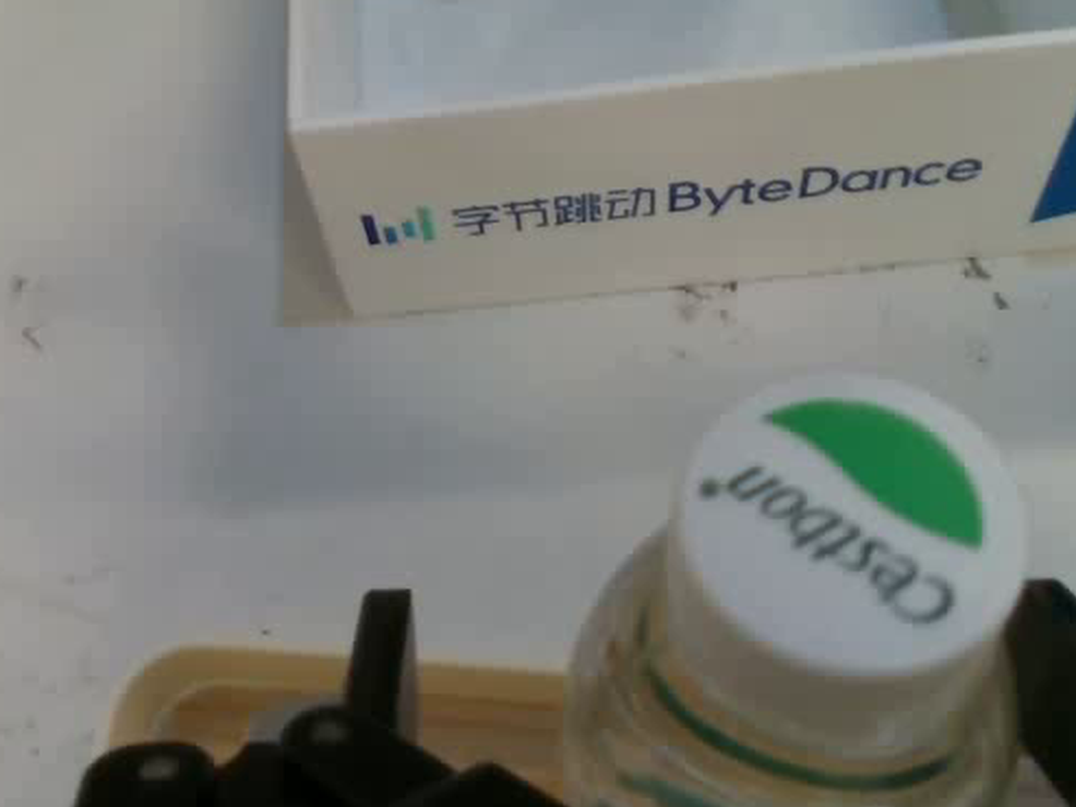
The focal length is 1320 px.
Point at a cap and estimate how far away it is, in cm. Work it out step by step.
Position in the image: (847, 533)
Edge pixels: (786, 726), (903, 387)
Apparent size = √((903 − 786)² + (726 − 387)²) = 359 px
True size ≈ 3.4 cm
Depth = focal length × true size / apparent size = 1320 × 3.4 / 359 = 12.5 cm
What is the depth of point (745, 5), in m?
0.40
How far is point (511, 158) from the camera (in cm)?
30.9
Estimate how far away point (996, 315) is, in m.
0.34
